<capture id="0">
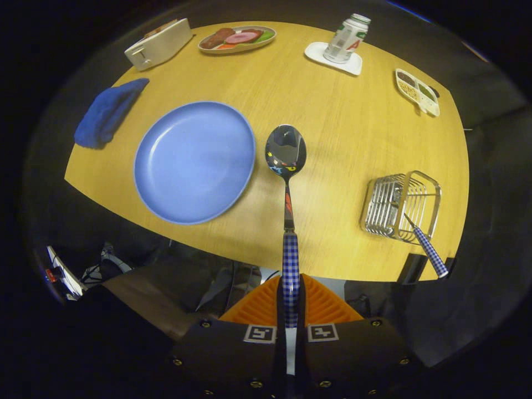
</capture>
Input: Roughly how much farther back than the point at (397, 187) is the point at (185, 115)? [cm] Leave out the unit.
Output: 4.9
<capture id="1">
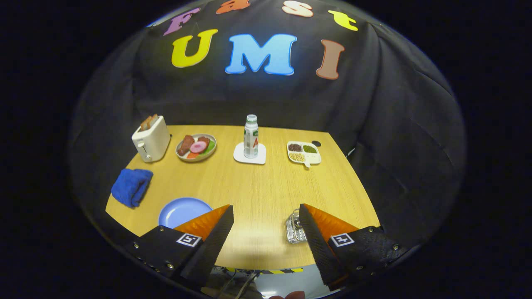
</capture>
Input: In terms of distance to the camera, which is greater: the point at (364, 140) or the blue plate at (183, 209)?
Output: point at (364, 140)
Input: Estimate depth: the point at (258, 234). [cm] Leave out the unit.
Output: 27.9
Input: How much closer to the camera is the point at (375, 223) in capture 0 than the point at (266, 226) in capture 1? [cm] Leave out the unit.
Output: 8.6
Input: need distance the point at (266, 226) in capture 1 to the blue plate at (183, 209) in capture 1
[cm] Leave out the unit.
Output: 24.5
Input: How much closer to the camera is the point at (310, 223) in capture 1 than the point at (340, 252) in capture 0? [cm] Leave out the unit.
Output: 15.0
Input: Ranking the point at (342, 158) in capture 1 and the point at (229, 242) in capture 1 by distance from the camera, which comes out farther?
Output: point at (342, 158) in capture 1
